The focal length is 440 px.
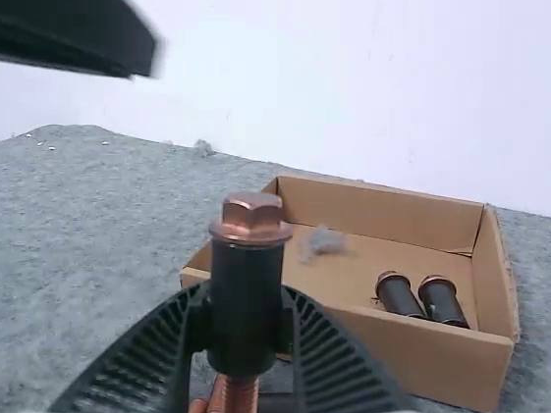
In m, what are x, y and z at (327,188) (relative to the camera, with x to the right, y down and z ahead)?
(0.040, -0.014, 0.342)

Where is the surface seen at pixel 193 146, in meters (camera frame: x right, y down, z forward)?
(-0.109, -0.080, 0.589)

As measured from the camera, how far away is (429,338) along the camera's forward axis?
0.192m

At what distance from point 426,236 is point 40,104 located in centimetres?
68.8

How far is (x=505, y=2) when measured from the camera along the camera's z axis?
360 millimetres

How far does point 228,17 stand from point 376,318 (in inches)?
16.33

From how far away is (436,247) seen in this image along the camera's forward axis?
32.9cm

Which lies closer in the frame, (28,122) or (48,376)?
(48,376)

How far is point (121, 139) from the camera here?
24.81 inches

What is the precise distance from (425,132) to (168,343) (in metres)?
0.383

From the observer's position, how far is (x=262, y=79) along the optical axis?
1.648 feet

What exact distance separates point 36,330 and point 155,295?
6.7cm

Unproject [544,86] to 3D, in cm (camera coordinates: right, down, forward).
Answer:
(22.0, -9.8, 36.5)

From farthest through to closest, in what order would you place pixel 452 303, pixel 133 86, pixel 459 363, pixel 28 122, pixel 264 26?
pixel 28 122 > pixel 133 86 > pixel 264 26 > pixel 452 303 > pixel 459 363

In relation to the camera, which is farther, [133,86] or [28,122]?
[28,122]

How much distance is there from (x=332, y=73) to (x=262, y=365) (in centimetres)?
38.9

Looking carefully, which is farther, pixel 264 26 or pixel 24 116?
pixel 24 116

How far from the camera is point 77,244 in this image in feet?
1.111

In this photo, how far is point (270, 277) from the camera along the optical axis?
0.362 feet

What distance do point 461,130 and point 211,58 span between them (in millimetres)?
297

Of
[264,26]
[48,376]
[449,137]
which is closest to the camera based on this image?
[48,376]

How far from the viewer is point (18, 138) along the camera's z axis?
634 mm

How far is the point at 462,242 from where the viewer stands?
1.049 feet
